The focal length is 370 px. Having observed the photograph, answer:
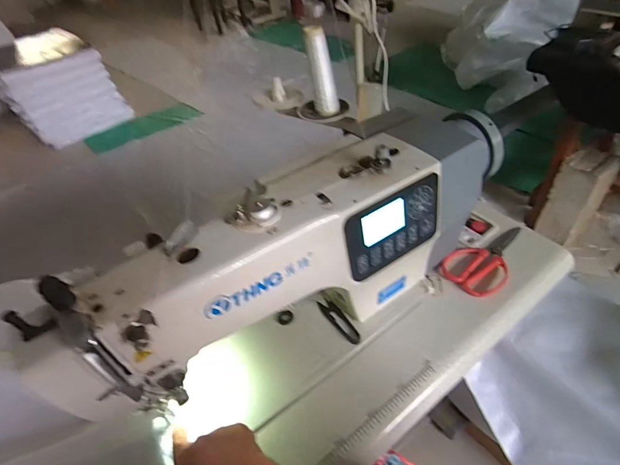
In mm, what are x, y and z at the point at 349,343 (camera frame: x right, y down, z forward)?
(59, 160, 520)

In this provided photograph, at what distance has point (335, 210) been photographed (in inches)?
15.60

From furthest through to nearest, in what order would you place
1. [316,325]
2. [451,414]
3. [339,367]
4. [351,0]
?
[451,414]
[351,0]
[316,325]
[339,367]

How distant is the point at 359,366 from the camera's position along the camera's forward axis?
49.8 cm

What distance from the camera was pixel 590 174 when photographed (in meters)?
1.26

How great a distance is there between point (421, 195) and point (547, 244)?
0.963 feet

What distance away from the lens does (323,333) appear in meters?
0.54

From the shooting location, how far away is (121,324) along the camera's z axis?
1.051 feet

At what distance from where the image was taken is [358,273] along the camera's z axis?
0.45m

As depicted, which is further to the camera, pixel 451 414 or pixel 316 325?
pixel 451 414

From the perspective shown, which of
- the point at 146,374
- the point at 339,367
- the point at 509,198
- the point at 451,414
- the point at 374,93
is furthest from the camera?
the point at 509,198

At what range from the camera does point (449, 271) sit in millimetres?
585

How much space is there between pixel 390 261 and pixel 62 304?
1.127ft

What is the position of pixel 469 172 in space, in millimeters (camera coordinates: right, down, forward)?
(252, -93, 559)

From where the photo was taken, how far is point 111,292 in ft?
1.14

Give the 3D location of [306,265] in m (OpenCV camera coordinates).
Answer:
(-0.002, 0.037, 0.403)

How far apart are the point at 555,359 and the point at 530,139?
1277 millimetres

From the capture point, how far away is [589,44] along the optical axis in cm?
113.3

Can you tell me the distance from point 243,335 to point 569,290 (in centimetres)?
66.5

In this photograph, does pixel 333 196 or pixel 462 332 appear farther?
pixel 462 332

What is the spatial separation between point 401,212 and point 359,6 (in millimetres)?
431

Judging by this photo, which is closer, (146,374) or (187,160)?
(146,374)
